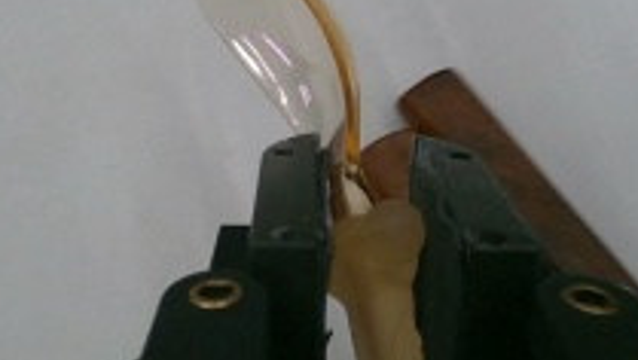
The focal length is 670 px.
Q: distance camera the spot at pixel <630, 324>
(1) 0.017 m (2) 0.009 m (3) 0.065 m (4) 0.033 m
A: (3)
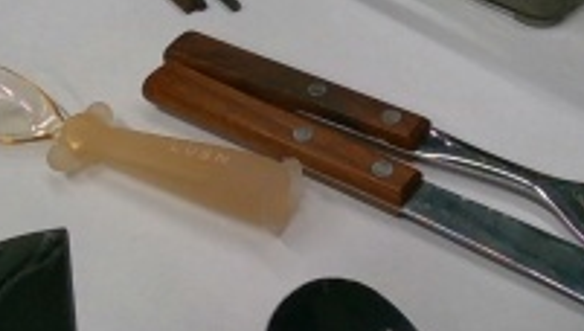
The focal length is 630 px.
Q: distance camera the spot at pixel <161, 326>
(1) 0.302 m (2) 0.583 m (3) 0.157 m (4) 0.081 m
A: (3)
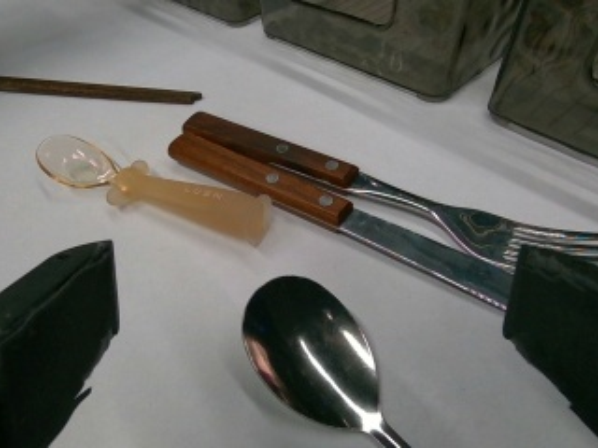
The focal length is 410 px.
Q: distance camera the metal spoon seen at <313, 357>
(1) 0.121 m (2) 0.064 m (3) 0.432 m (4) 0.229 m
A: (1)
